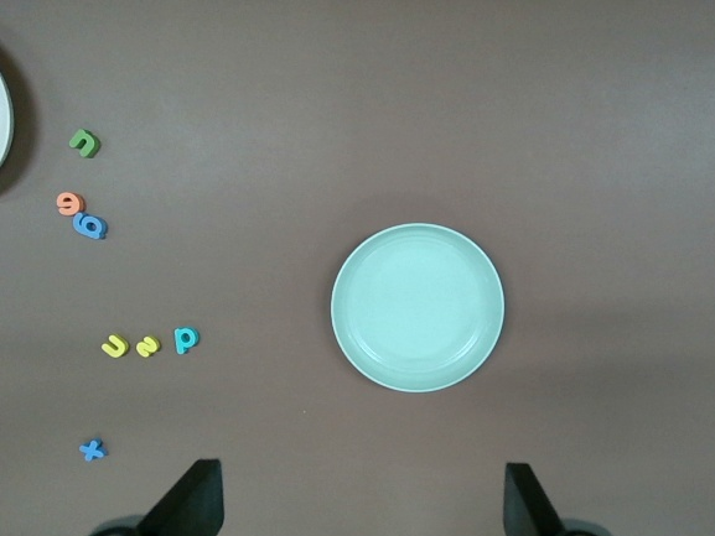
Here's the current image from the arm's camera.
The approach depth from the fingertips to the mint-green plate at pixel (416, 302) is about 408 millimetres.
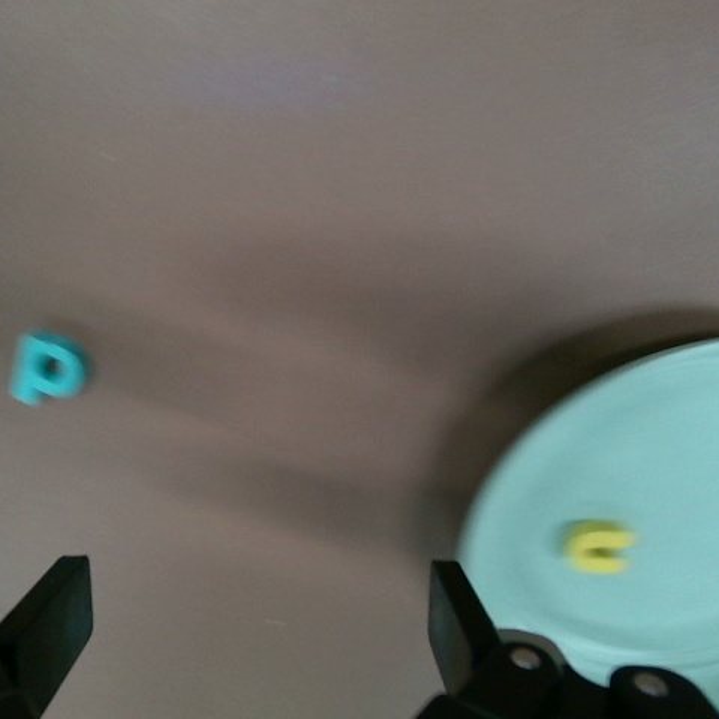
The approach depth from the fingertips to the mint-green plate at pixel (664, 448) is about 74 millimetres.
